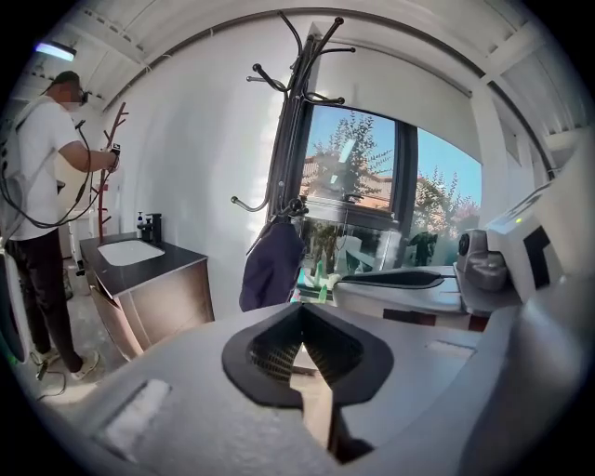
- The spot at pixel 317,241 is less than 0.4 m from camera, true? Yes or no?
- no
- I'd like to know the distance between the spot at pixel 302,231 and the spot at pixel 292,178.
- That's roughly 0.360 m.
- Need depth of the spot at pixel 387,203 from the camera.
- 0.799 m or so.
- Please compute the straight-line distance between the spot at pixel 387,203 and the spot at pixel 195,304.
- About 1.231 m apart.
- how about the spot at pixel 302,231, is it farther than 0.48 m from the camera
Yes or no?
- yes
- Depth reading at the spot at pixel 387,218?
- It's 0.788 m away.
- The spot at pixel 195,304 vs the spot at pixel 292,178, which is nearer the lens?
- The nearer one is the spot at pixel 195,304.
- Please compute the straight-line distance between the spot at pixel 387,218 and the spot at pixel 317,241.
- Looks like 0.473 m.
